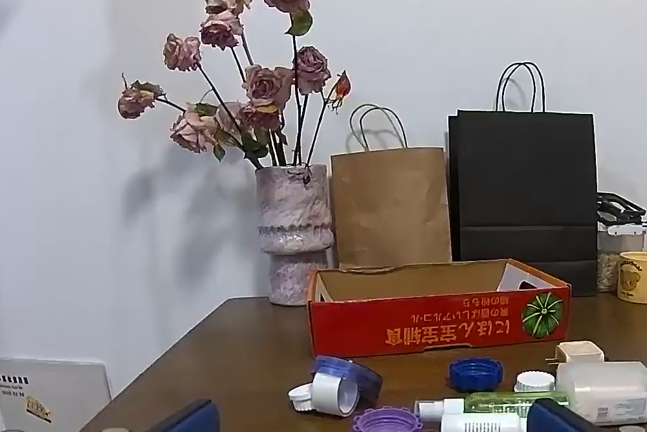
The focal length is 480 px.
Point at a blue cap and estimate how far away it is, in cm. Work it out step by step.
Location: (475, 373)
Opposite edges: (448, 375), (503, 375)
Apparent size = 503 − 448 = 55 px
Actual size ≈ 5.4 cm
Distance = focal length × actual size ÷ apparent size = 480 × 5.4 ÷ 55 = 47.1 cm
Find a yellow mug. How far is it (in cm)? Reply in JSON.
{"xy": [646, 276], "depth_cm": 72.3}
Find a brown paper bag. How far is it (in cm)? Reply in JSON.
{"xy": [391, 204], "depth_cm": 84.1}
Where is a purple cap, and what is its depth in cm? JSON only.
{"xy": [385, 431], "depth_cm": 35.4}
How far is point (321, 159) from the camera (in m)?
0.89
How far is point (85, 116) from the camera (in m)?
0.87
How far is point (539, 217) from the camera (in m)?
0.79
